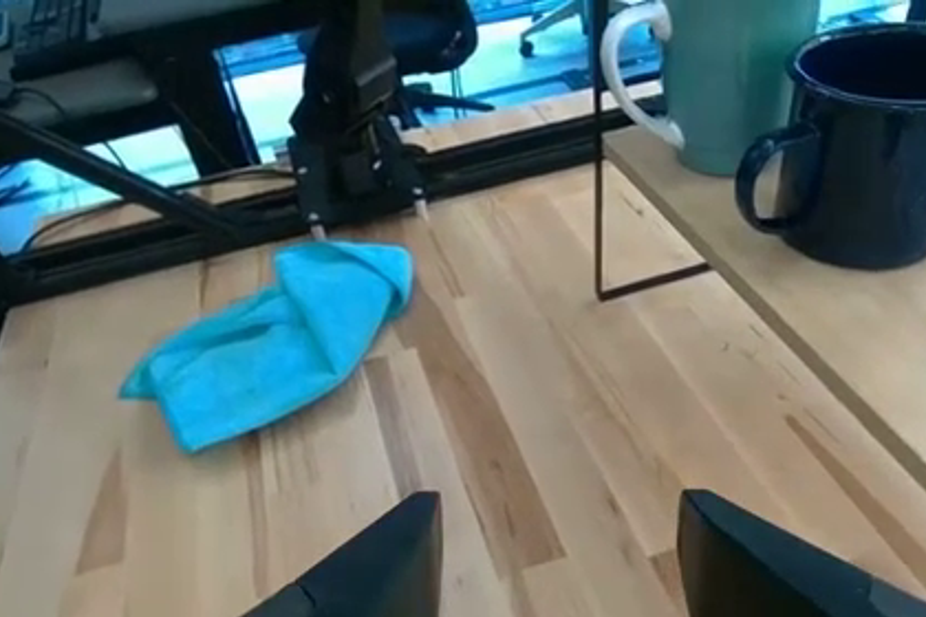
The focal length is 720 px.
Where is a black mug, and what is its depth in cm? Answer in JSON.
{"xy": [863, 186], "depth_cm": 33.9}
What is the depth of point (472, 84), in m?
3.18
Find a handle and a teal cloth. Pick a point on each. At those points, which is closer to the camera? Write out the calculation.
Handle: at (799, 133), depth ~ 33.8 cm
Teal cloth: at (259, 360), depth ~ 57.1 cm
Compare the depths: 33.8 < 57.1
Answer: handle
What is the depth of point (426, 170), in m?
0.79
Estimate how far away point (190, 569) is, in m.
0.46
